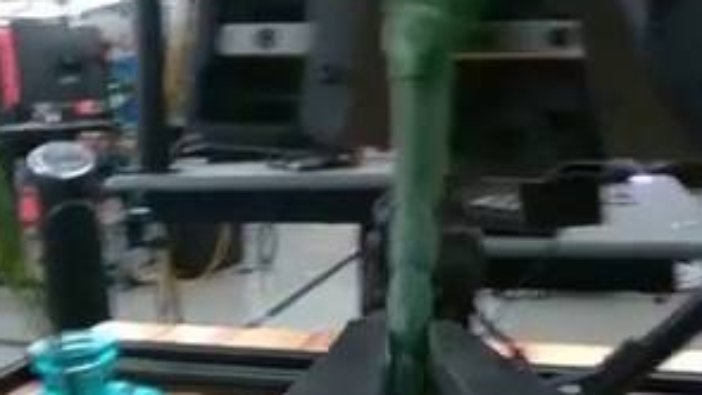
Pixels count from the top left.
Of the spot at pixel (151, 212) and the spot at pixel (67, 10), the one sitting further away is the spot at pixel (67, 10).
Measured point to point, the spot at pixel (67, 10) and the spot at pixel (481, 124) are 4.61 m apart.
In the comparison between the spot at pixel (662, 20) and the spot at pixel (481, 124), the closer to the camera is the spot at pixel (662, 20).
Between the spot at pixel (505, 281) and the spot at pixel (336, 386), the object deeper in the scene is the spot at pixel (505, 281).
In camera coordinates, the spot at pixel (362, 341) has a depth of 0.10 m.
